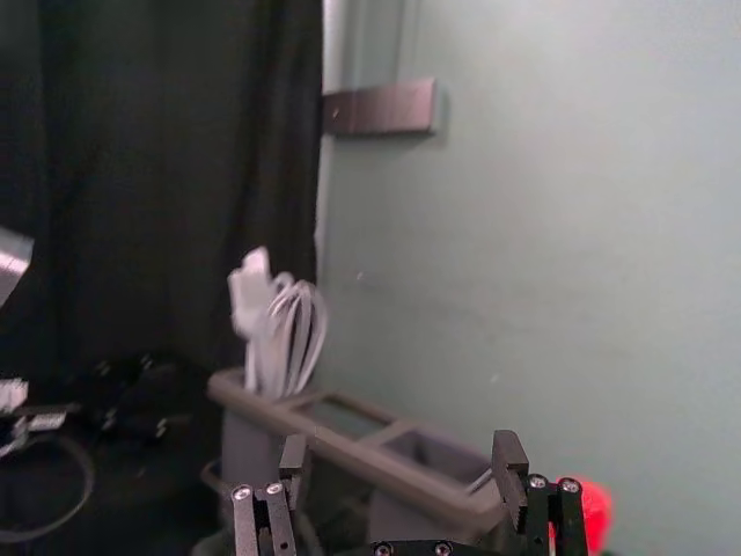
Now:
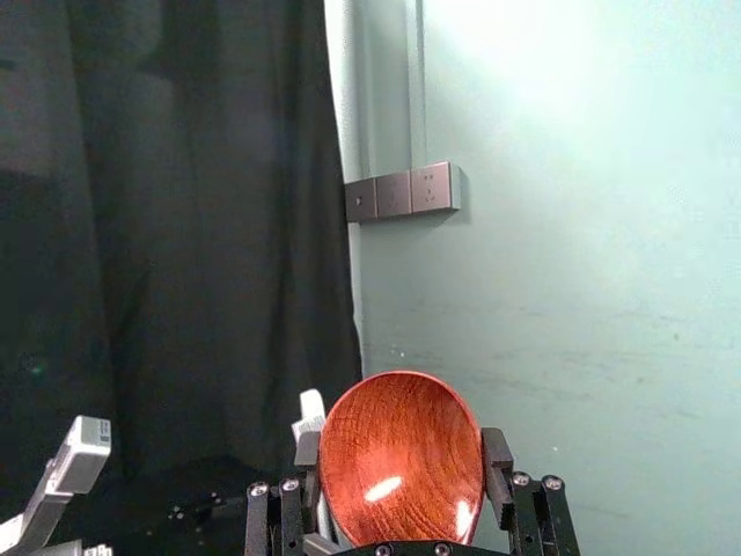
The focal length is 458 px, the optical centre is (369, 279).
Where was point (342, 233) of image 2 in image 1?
[314, 146]
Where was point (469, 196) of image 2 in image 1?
[449, 119]
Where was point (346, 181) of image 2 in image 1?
[326, 91]
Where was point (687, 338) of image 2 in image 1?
[636, 280]
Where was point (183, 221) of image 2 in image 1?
[145, 100]
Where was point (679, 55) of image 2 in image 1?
out of view
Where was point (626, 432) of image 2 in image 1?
[564, 366]
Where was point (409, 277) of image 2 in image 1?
[377, 198]
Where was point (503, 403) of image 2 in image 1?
[451, 331]
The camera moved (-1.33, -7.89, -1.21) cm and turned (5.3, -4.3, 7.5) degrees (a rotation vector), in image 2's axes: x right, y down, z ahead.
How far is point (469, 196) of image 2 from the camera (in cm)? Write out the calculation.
Same point in image 1: (449, 119)
Lens distortion: small
With the camera's turn undone = (449, 119) rotated by (-5.3, 4.3, -7.5) degrees = (463, 152)
Disparity in y = 152 − 196 = -44 px
Pixels from centre = 152 − 279 = -127 px
Depth = (focal length × move down − pixels from centre × move ahead) / disparity = (458 × (-7.89) − (-127) × (-1.21)) / (-44) = (-3613.62 − 153.67) / (-44) = -3767.29 / (-44) = 85.6 cm
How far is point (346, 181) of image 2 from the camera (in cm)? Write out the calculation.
Same point in image 1: (326, 91)
Lens distortion: small
With the camera's turn undone = (326, 91) rotated by (-5.3, 4.3, -7.5) degrees = (341, 144)
Disparity in y = 144 − 181 = -37 px
Pixels from centre = 144 − 279 = -135 px
Depth = (focal length × move down − pixels from centre × move ahead) / disparity = (458 × (-7.89) − (-135) × (-1.21)) / (-37) = (-3613.62 − 163.35) / (-37) = -3776.97 / (-37) = 102.1 cm
